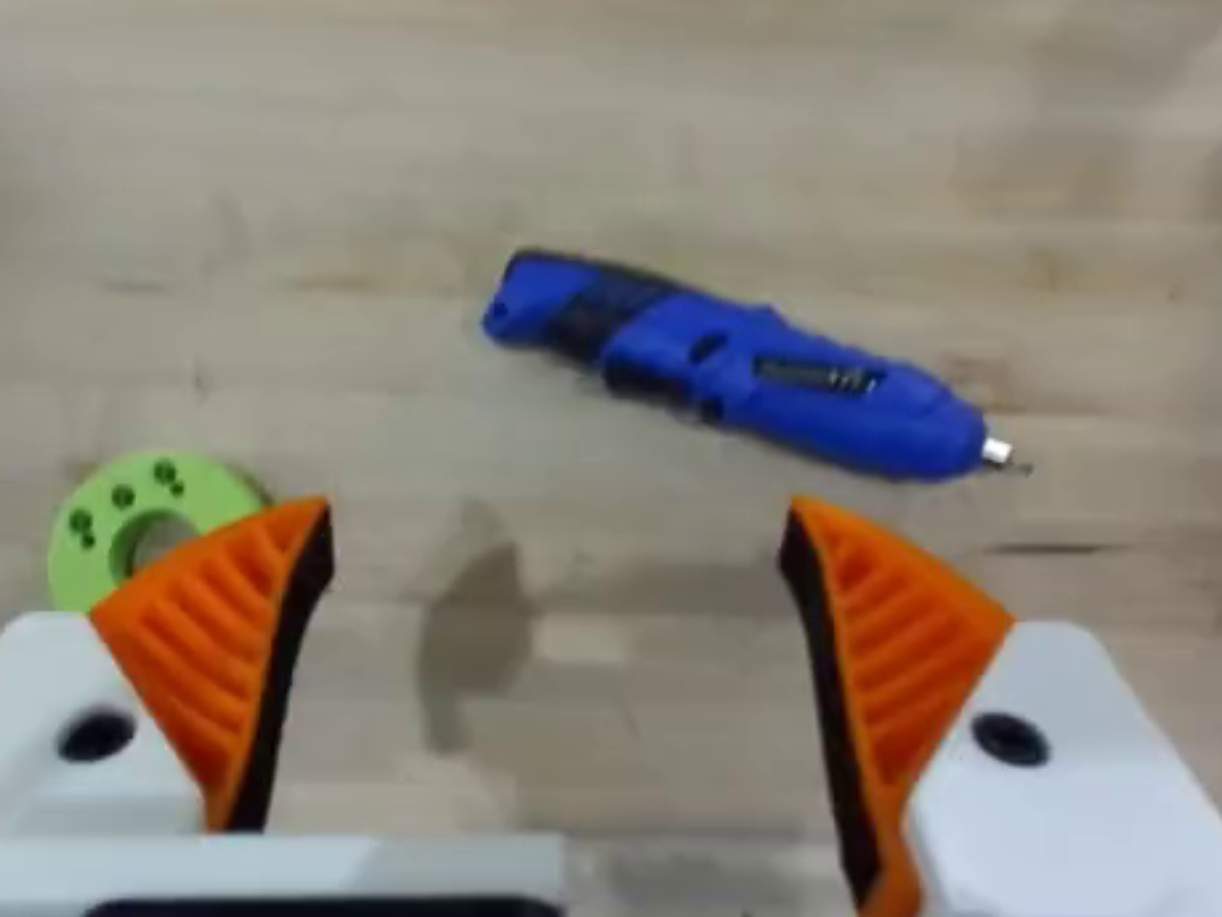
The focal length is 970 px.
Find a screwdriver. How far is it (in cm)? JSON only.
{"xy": [742, 370], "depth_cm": 37.9}
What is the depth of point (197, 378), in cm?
42.1
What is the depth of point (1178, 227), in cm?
44.0
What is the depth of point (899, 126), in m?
0.448
